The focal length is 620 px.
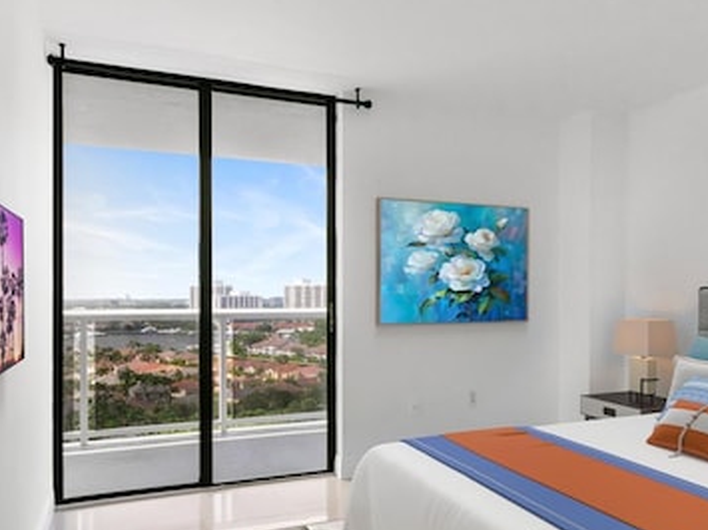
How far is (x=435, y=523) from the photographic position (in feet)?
7.41

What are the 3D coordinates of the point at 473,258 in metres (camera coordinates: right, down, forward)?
(0.91, -0.05, 4.62)

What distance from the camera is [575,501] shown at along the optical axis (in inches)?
82.3

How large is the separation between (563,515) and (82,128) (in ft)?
11.3

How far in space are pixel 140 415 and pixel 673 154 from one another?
400cm

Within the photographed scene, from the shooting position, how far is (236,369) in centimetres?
429

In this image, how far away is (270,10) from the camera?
10.4ft

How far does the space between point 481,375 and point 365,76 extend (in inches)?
91.8

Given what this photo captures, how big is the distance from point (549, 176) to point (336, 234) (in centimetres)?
185

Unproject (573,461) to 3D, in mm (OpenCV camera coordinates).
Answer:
(937, 839, 2536)

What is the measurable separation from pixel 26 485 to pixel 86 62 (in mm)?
2404

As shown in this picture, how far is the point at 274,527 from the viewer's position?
3316 millimetres

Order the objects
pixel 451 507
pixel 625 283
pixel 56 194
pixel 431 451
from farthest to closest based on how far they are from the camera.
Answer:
pixel 625 283 > pixel 56 194 > pixel 431 451 > pixel 451 507

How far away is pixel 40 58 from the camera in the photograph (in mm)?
3428

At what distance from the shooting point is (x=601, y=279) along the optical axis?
180 inches

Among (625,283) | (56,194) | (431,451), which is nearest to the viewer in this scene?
(431,451)

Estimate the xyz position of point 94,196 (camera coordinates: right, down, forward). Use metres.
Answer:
(-1.59, -0.41, 3.89)

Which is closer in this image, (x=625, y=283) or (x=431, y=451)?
(x=431, y=451)

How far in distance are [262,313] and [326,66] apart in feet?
5.50

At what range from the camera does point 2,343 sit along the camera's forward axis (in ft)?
7.29

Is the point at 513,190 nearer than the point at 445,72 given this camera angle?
No

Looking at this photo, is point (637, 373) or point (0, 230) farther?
point (637, 373)

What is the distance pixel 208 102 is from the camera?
4.08 m
